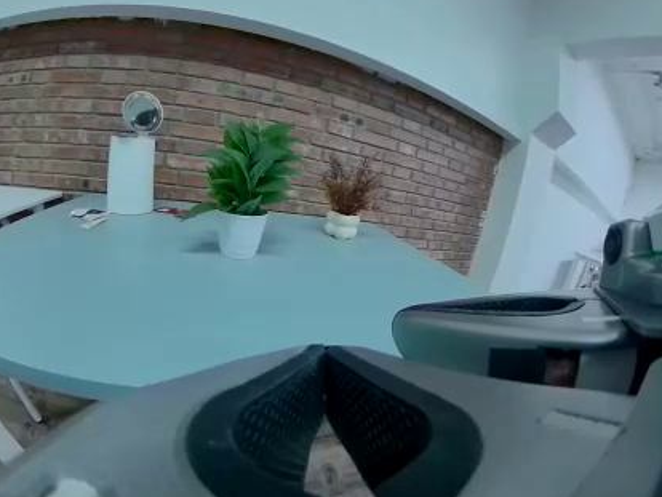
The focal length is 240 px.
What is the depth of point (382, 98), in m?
0.947
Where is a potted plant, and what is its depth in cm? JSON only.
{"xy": [250, 171], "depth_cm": 39.3}
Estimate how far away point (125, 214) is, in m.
0.559
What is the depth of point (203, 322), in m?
0.271
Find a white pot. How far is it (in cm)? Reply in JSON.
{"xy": [240, 234], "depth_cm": 43.9}
